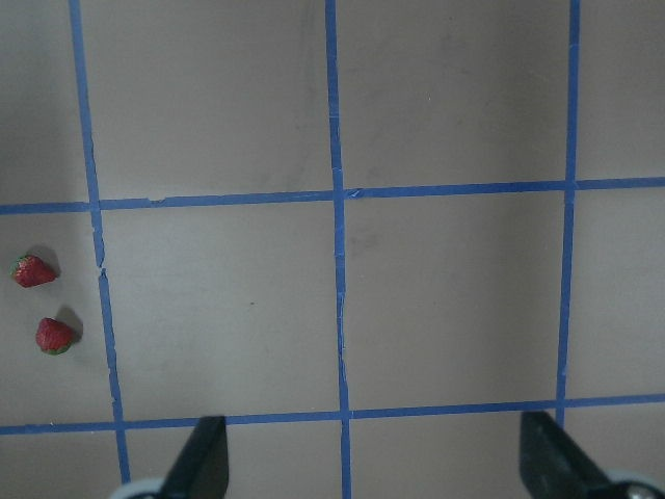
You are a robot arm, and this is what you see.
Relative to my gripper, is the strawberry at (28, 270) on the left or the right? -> From what I can see, left.
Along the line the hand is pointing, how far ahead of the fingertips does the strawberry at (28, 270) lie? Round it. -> 31 cm along the approach axis.
